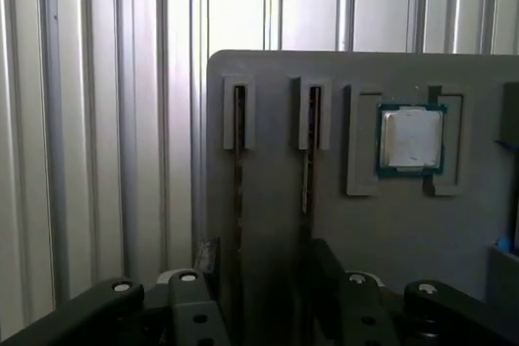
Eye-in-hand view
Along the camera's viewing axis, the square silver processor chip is 7.7 inches out.
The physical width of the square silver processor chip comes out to 1.3 inches.
